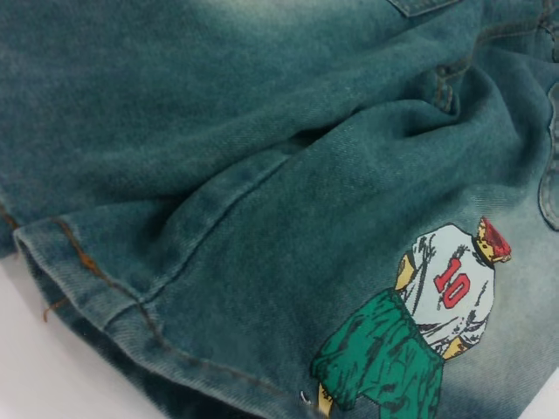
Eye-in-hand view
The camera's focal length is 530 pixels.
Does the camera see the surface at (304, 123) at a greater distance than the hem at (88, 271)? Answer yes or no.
yes
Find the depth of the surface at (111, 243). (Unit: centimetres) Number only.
19.6
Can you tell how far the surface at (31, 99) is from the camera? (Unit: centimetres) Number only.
20.9
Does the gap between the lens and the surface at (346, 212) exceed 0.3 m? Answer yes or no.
no
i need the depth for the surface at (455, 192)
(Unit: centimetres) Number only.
27.4
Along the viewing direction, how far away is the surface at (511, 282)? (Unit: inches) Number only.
10.8
